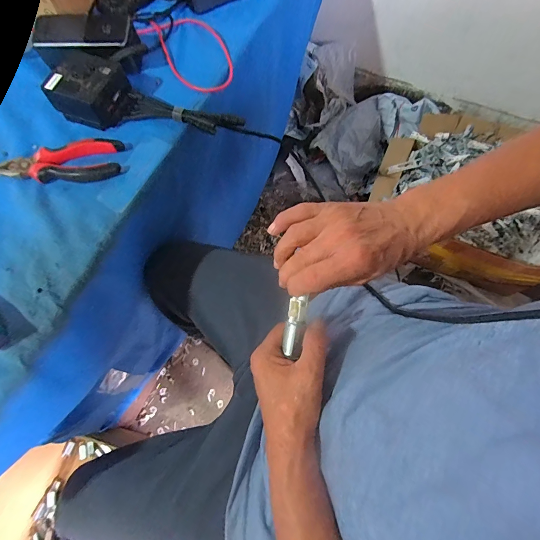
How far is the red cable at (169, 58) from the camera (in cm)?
48.1
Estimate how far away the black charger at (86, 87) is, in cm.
43.3
